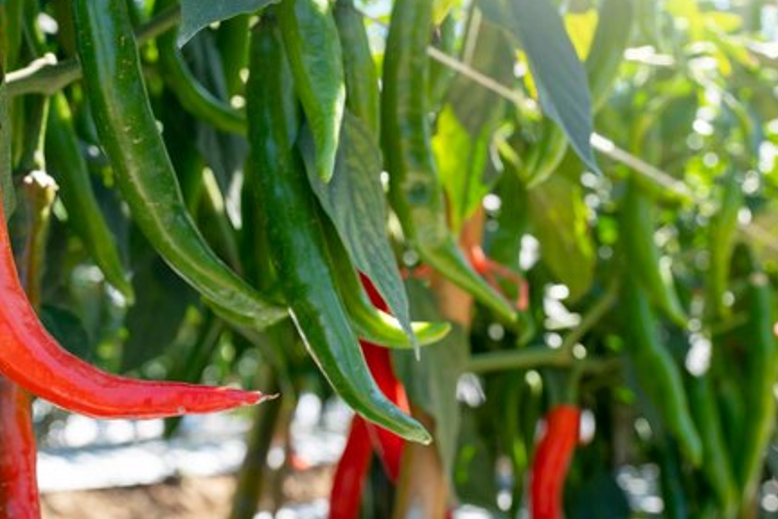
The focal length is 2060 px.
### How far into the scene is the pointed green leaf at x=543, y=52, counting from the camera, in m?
Close to 0.746 metres.

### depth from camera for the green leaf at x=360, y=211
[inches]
I'd estimate 26.1 inches.

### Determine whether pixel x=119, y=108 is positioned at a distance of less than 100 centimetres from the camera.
yes

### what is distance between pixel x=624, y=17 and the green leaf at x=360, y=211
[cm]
~26.4 centimetres

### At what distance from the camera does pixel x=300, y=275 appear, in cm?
It's roughly 65.9 centimetres from the lens.

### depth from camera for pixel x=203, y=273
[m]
It's 0.640 metres away.

